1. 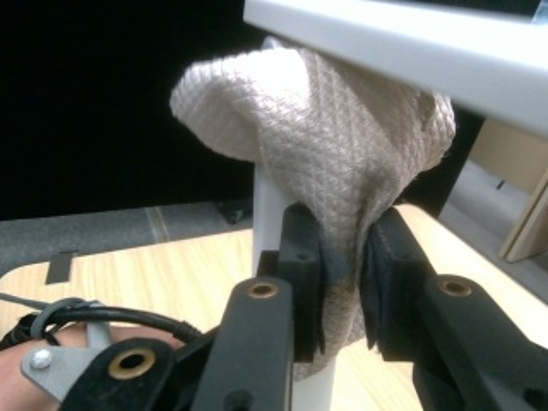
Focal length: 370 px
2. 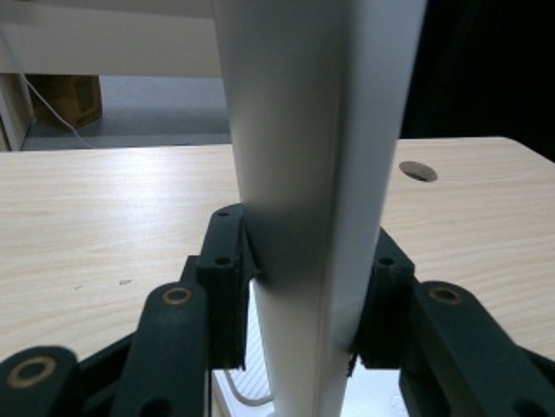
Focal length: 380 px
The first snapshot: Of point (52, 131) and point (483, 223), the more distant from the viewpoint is point (483, 223).
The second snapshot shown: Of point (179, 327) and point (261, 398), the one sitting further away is point (261, 398).
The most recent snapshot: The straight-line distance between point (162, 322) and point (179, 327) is 0.003 meters.
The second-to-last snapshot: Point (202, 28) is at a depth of 0.901 meters.
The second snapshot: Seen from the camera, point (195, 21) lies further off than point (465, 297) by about 1.344 meters.
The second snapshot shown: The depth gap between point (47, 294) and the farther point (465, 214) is 0.178 meters.
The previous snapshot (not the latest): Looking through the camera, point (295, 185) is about 0.091 meters away.
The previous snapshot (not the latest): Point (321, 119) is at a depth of 0.084 meters.
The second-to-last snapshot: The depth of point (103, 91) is 0.901 meters.
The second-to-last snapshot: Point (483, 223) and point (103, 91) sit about 1.945 meters from each other.
